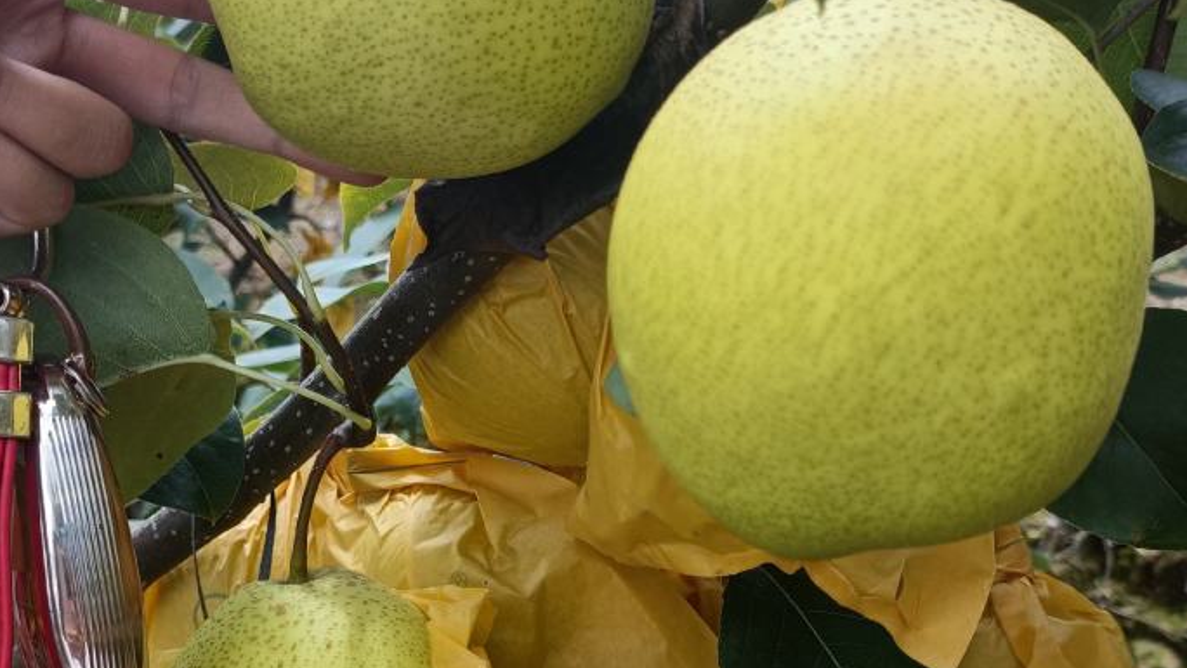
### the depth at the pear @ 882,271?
9.9 inches

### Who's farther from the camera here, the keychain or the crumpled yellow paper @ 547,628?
The crumpled yellow paper

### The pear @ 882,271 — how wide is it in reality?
3.4 inches

